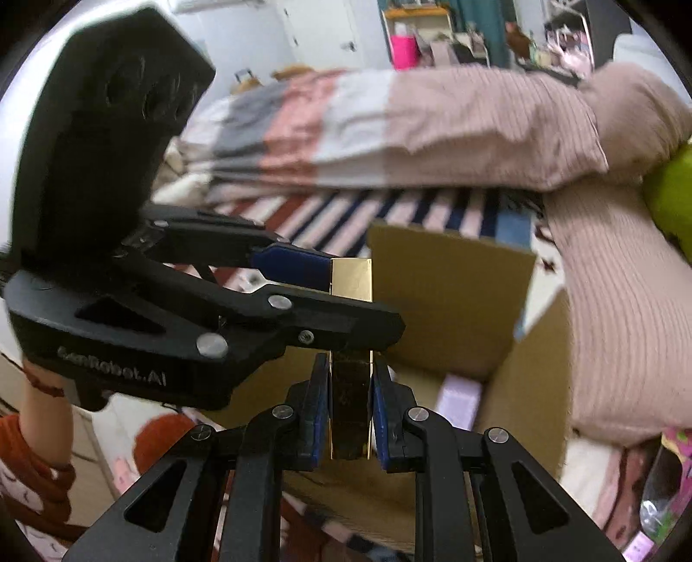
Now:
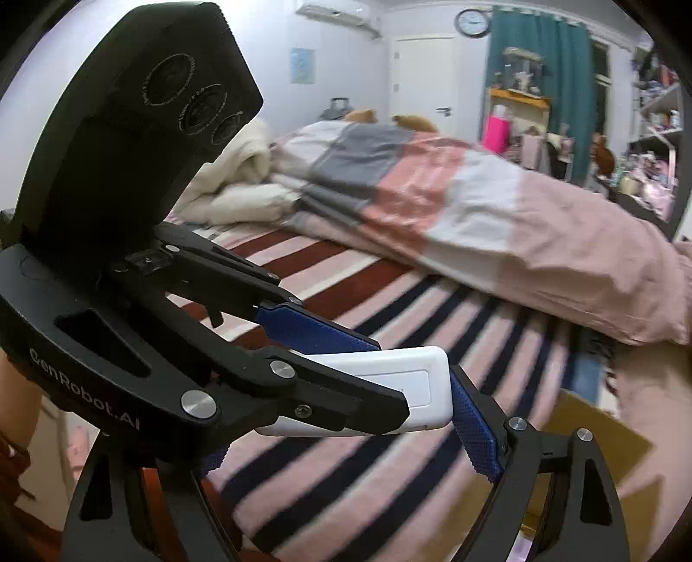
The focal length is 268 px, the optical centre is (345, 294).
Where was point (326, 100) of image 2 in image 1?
[230, 78]
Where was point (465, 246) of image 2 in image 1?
[347, 156]
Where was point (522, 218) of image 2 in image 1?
[391, 112]
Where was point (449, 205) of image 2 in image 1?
[327, 129]
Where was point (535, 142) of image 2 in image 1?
[443, 47]
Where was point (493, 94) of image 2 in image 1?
[389, 16]
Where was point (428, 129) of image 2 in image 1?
[303, 73]
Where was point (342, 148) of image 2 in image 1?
[233, 120]
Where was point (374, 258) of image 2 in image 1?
[281, 197]
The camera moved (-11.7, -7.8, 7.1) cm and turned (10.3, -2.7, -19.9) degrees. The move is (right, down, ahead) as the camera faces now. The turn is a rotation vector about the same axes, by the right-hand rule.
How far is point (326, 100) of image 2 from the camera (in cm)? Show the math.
In image 1: (230, 78)
Lens distortion: too large to triangulate
Estimated depth ≈ 220.5 cm
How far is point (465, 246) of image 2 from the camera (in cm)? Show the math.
In image 1: (347, 156)
Lens distortion: too large to triangulate
Estimated depth ≈ 45.6 cm
